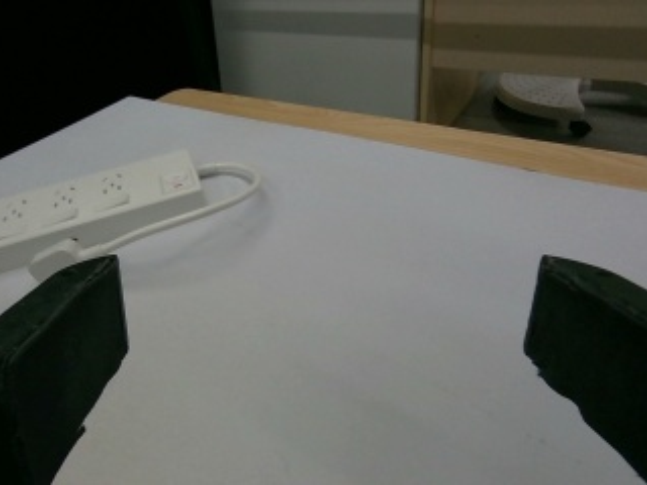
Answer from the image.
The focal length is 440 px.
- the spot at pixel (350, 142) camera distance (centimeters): 45
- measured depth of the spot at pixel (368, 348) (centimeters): 25
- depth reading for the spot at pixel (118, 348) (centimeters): 8
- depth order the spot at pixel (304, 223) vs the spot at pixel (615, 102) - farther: spot at pixel (615, 102)
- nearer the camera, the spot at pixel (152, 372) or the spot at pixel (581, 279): spot at pixel (581, 279)
